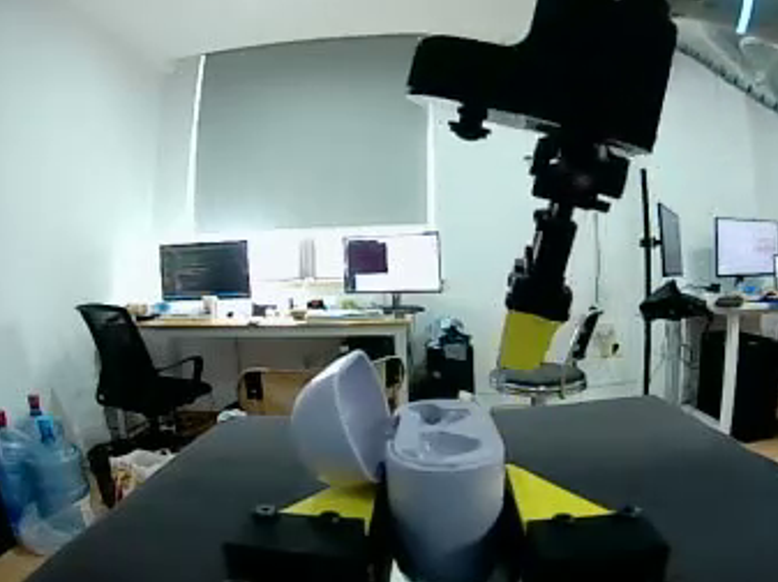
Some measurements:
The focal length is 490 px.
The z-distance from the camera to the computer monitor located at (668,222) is 2.302 m.
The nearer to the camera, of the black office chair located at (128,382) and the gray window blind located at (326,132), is the black office chair.
